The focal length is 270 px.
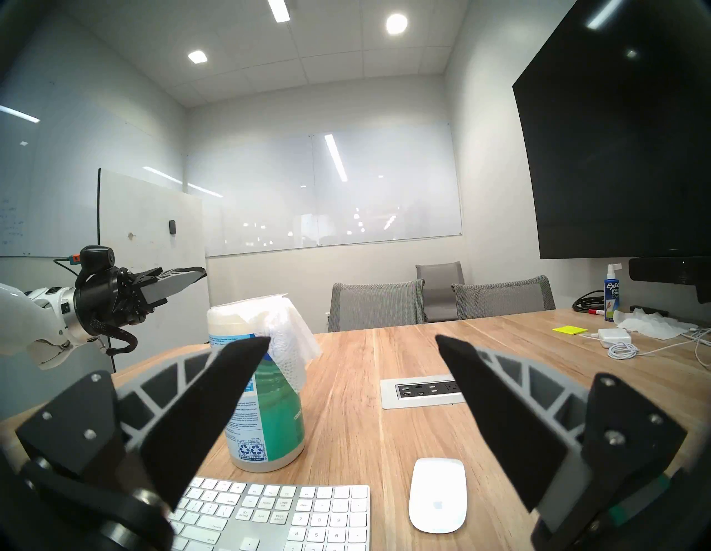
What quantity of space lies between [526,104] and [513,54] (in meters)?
0.529

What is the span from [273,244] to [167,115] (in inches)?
72.62

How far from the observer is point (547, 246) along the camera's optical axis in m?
1.211

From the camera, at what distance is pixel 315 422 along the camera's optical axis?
0.427 m

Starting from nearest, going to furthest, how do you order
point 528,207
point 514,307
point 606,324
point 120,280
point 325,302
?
point 120,280
point 606,324
point 514,307
point 528,207
point 325,302

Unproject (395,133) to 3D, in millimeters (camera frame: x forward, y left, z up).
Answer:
(2754, -458, 1424)

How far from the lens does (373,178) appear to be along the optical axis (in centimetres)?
277.8

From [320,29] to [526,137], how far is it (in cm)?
195.4

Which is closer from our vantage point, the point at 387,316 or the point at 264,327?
the point at 264,327

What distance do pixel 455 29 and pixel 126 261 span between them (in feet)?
10.868

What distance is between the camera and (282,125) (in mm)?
2852

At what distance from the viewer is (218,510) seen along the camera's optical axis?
0.232 m

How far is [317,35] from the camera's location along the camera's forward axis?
2088 millimetres

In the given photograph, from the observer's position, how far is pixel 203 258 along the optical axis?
2.688 meters

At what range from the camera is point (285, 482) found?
29.0 cm

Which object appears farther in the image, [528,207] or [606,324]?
[528,207]

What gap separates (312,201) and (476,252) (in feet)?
5.617

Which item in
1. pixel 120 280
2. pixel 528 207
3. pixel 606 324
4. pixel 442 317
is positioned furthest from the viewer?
pixel 442 317

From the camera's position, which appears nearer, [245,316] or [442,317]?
[245,316]

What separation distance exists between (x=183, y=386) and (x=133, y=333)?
7.644 feet

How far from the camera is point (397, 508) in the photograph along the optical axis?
0.792 feet

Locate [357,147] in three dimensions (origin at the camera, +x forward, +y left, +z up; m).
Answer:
(2.789, -0.061, 1.286)

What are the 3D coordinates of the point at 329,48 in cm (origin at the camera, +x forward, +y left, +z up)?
(227.4, 20.5, 205.4)
